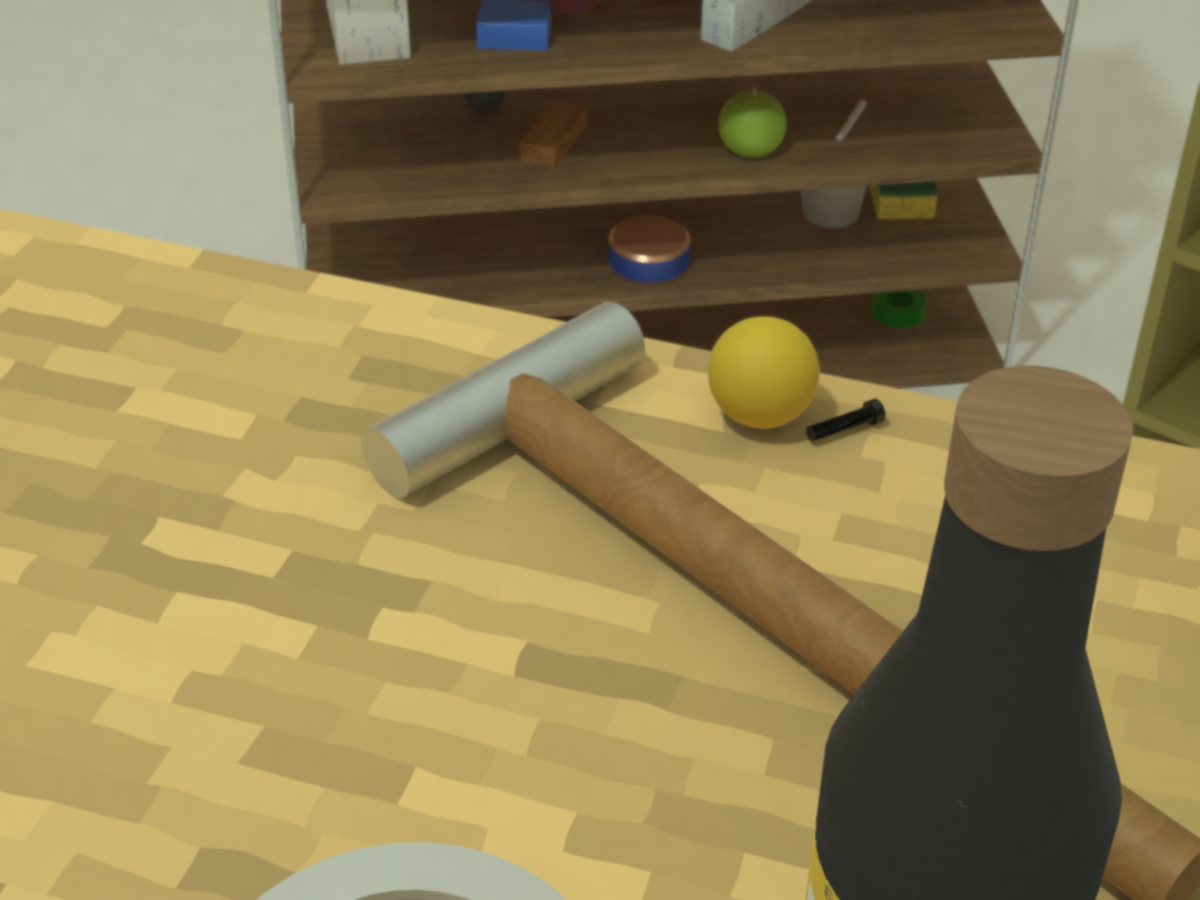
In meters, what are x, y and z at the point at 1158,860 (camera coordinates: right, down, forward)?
(0.150, 0.111, 0.513)

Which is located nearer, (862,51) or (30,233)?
(30,233)

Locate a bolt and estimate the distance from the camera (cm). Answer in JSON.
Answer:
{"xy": [848, 420], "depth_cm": 68.2}

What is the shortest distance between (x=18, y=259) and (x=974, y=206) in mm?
1495

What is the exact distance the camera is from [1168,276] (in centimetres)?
166.2

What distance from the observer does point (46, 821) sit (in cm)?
55.0

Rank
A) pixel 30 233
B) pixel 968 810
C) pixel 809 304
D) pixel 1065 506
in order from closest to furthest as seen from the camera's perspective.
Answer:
pixel 1065 506
pixel 968 810
pixel 30 233
pixel 809 304

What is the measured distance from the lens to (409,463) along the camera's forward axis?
0.64 m

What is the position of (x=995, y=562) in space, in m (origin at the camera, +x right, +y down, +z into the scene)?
(0.069, 0.020, 0.333)

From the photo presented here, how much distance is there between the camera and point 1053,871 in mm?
366

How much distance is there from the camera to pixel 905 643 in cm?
36.7

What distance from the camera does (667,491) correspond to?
2.046 ft

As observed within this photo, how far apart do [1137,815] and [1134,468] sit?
182mm

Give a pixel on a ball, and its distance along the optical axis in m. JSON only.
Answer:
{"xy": [763, 372], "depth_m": 0.661}

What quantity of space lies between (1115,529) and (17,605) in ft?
1.20

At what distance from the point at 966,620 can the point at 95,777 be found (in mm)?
314

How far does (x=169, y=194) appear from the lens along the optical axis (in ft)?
7.82

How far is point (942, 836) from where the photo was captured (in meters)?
0.36
